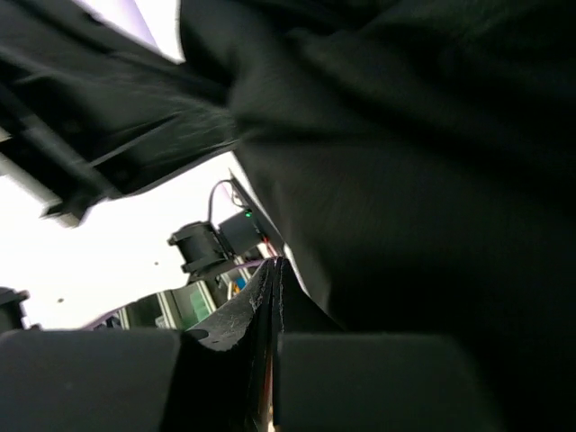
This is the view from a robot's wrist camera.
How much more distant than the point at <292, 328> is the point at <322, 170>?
3.4 cm.
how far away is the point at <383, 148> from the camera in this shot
10.2 cm.
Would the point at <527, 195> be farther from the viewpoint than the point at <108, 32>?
No.
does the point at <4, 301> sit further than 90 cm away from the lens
No.
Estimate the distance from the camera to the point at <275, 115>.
12.3 cm.
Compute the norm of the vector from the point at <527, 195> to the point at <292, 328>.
6.4 cm.
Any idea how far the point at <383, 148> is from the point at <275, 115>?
4.1 cm.
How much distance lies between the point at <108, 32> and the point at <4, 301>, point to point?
39.7 cm.
